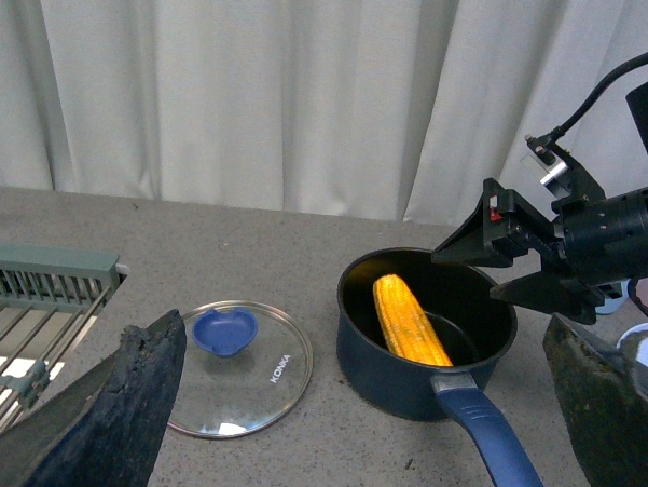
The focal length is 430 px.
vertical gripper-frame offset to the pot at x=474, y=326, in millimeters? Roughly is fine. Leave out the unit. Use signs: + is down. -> +244
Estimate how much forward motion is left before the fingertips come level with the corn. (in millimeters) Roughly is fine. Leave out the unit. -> 221
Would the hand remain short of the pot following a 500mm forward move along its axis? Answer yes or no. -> No.
